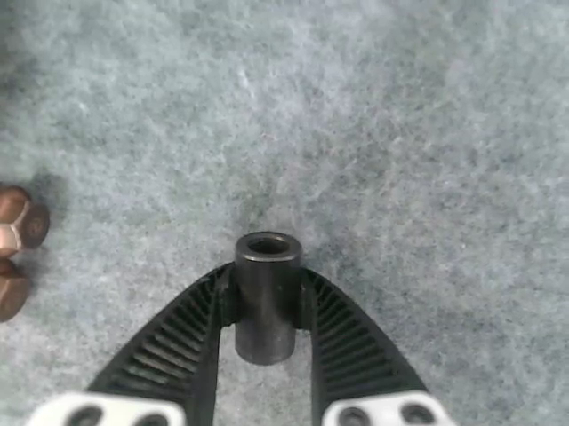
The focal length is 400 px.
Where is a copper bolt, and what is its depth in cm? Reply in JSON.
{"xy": [14, 284], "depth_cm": 11.6}
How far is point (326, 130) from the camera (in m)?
0.123
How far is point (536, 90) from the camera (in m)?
0.124
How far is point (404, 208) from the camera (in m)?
0.127
